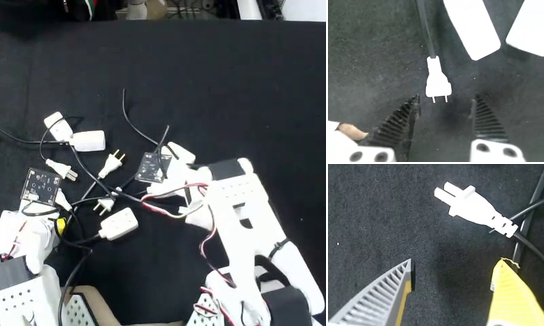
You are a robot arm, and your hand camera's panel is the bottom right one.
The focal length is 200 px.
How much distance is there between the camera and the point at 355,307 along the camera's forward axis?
0.284 ft

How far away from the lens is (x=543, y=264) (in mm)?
126

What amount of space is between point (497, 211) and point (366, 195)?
0.103m

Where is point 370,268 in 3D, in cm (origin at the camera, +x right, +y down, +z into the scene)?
(-5.1, 1.9, 15.9)

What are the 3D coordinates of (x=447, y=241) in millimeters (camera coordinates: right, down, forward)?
(8, -3, 143)

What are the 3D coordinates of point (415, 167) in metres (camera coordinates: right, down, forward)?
(-0.016, -0.059, 0.152)

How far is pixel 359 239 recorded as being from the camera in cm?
16.3

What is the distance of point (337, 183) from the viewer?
17.3cm

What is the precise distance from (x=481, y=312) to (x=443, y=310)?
0.081 feet

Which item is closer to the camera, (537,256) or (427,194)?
(537,256)

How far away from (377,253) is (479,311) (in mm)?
85

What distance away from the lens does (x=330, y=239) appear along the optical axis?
171 millimetres

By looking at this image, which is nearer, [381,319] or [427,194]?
[381,319]

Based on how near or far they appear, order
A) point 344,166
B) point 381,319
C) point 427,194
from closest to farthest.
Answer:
point 381,319 < point 427,194 < point 344,166

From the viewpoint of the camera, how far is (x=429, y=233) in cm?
14.6

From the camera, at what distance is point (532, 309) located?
93 mm

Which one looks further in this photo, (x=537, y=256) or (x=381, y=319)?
(x=537, y=256)

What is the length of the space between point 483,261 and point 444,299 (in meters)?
0.037

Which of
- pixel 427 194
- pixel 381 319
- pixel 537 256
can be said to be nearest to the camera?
pixel 381 319

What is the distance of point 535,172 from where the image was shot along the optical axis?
12.9 cm

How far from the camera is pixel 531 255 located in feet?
0.419

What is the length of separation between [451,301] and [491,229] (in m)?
0.055

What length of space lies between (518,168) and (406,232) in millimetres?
88
